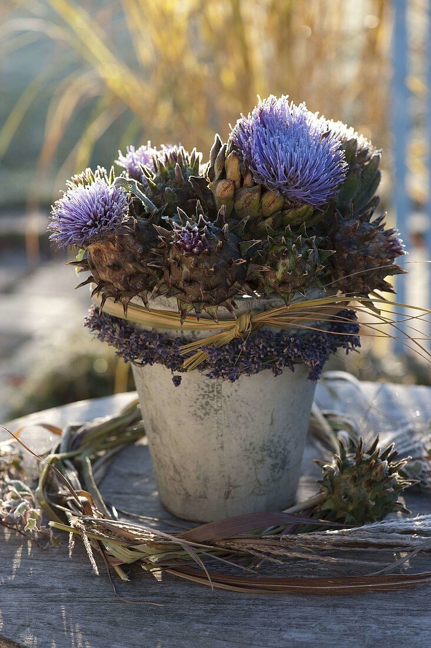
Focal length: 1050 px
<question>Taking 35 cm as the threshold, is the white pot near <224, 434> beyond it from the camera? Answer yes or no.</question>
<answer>Yes</answer>
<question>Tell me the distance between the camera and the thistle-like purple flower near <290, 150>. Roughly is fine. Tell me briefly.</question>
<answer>The thistle-like purple flower near <290, 150> sits about 70 cm away.</answer>
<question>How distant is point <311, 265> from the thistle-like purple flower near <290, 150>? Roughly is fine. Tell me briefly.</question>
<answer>I get 8 cm.</answer>
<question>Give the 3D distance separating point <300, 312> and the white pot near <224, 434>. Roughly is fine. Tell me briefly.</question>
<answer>I get 12 cm.</answer>
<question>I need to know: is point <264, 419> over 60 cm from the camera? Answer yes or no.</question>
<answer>Yes</answer>
